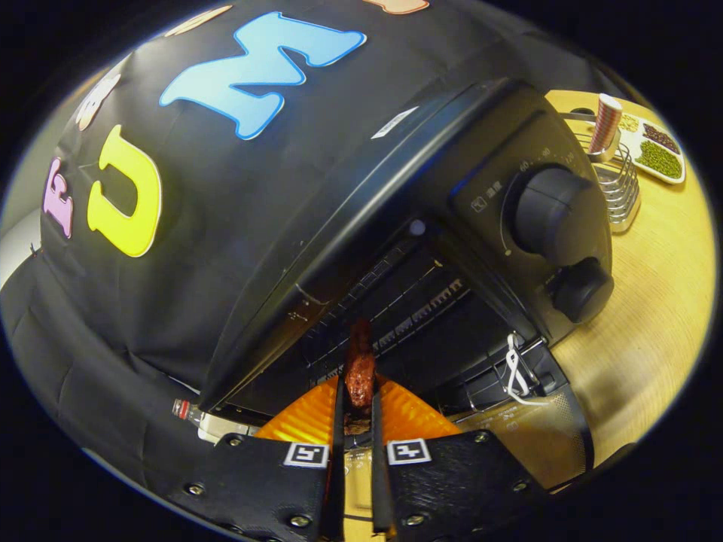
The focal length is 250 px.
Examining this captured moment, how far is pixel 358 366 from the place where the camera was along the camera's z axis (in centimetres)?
12.1

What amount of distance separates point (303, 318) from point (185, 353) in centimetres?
70.0

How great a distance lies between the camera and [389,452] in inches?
2.34

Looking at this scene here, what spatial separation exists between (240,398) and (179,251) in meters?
0.421

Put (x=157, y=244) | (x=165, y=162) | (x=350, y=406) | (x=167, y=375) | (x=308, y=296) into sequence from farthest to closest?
1. (x=167, y=375)
2. (x=157, y=244)
3. (x=165, y=162)
4. (x=350, y=406)
5. (x=308, y=296)

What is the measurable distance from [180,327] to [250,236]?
38.5 cm

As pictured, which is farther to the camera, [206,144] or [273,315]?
[206,144]

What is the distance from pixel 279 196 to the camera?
0.379 meters

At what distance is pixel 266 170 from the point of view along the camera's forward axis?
0.353m

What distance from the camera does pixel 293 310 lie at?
3.38 inches

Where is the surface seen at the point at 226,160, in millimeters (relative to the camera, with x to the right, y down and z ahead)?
(-234, -222, 334)

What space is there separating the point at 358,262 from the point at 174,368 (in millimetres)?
809

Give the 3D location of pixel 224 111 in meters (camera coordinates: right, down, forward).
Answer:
(-0.241, -0.327, 0.288)

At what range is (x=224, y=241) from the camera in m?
0.416

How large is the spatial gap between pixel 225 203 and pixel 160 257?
242 millimetres

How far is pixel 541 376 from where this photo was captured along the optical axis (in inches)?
4.62

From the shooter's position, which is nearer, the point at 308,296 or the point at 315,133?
the point at 308,296

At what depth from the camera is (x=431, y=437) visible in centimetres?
7.1

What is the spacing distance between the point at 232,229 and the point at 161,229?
0.603 feet

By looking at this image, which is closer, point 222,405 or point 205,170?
point 222,405

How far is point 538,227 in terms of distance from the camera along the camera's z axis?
0.206 ft

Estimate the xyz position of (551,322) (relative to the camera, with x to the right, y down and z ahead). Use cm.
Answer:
(11.9, 3.5, 11.3)

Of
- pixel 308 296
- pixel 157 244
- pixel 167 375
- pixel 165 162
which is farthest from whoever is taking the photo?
pixel 167 375
